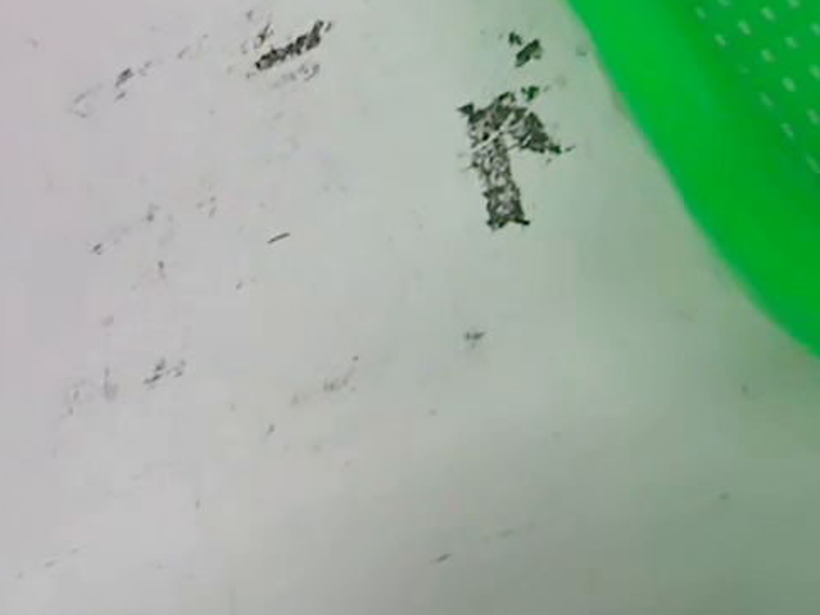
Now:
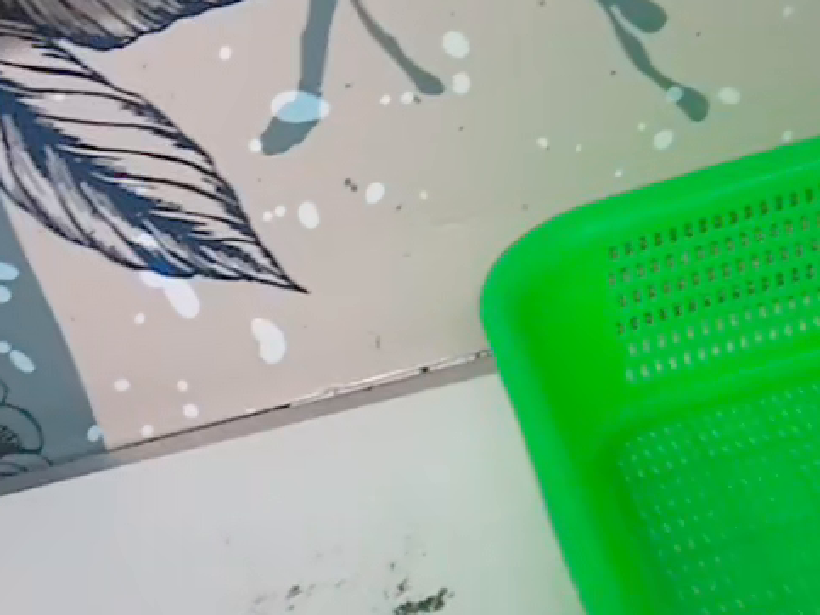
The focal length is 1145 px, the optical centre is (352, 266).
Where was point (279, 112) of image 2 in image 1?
out of view
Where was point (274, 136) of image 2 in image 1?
out of view
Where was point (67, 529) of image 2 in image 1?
out of view
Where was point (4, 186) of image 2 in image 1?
out of view
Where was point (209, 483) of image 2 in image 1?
out of view
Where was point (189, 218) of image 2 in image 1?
out of view
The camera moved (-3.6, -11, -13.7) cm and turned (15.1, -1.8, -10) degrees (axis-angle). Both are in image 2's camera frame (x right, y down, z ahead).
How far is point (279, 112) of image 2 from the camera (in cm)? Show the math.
Match in image 1: out of view, so can't triangulate
Depth: about 60.5 cm
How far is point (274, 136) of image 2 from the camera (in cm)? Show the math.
Match in image 1: out of view, so can't triangulate
Depth: about 61.2 cm
